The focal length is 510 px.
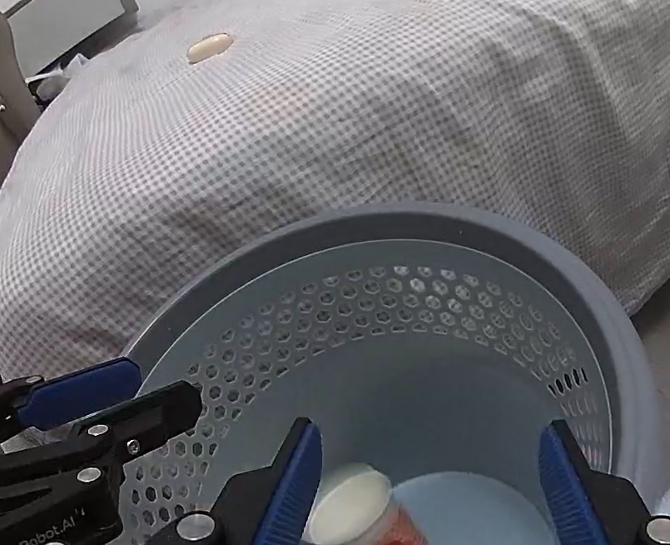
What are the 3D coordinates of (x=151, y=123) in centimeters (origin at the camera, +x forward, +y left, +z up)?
(39.8, 15.7, 12.3)

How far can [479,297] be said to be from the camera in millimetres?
269

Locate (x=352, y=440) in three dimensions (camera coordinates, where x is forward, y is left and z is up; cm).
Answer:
(38.0, -1.1, -12.9)

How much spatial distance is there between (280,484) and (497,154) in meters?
0.335

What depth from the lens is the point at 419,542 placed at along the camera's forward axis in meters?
0.336

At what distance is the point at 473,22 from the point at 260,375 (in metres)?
0.295

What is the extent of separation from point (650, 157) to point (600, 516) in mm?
474

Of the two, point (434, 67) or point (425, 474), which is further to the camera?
point (425, 474)

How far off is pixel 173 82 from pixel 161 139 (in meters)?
0.161

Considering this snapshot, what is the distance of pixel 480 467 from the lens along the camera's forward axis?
1.181ft

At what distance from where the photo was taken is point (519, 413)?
0.292m

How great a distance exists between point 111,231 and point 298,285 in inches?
5.28

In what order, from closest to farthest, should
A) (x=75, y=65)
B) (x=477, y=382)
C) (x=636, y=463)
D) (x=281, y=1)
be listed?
(x=636, y=463) → (x=477, y=382) → (x=281, y=1) → (x=75, y=65)

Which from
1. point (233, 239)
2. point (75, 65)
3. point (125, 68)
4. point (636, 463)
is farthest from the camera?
point (75, 65)

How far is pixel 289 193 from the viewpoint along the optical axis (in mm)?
334

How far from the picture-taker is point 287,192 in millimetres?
334

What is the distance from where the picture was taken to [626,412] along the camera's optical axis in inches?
5.51

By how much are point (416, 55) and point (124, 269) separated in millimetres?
246

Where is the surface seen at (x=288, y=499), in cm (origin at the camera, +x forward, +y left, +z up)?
(9.4, 1.1, -4.4)

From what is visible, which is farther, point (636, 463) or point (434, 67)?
point (434, 67)

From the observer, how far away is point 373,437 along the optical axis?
382 millimetres

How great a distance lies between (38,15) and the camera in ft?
3.361

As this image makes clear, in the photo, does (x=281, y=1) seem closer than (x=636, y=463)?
No
